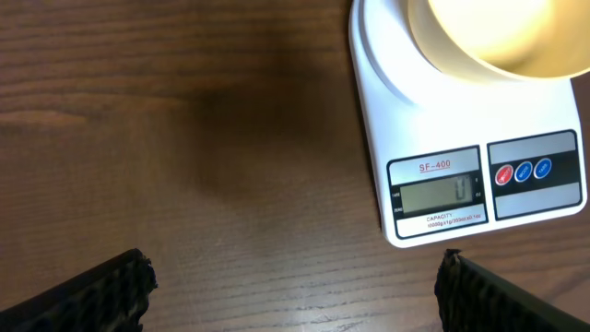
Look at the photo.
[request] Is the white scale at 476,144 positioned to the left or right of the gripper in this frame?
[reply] right
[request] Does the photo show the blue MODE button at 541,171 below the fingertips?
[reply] no
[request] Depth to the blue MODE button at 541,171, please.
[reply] 211 mm
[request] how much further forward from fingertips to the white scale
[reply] 121 mm
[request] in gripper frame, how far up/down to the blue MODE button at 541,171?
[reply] down by 24 mm
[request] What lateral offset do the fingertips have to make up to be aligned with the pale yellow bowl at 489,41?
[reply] right by 126 mm
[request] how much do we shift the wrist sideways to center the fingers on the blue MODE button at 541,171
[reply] right by 174 mm
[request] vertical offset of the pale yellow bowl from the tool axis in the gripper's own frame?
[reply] up by 60 mm
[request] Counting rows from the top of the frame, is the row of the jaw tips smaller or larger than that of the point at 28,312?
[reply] smaller
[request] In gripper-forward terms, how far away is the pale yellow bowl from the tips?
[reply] 139 mm
